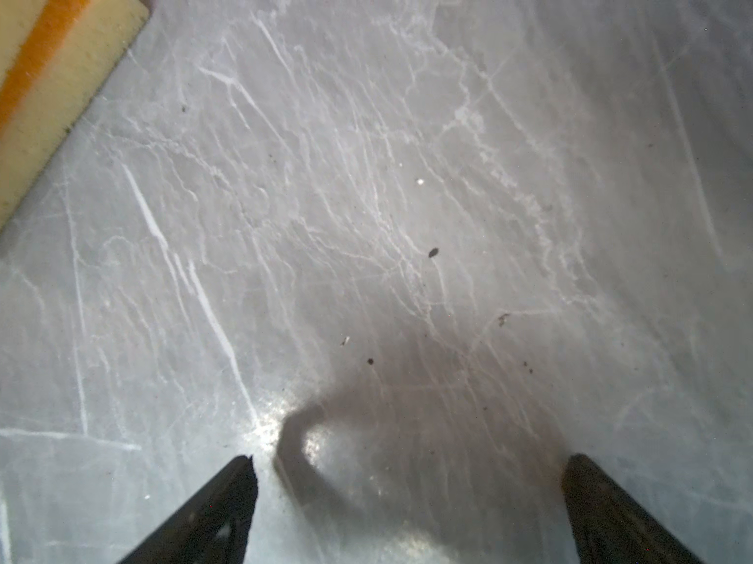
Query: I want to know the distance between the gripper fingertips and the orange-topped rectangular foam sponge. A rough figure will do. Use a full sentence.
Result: The gap from the gripper tips to the orange-topped rectangular foam sponge is around 16 centimetres.
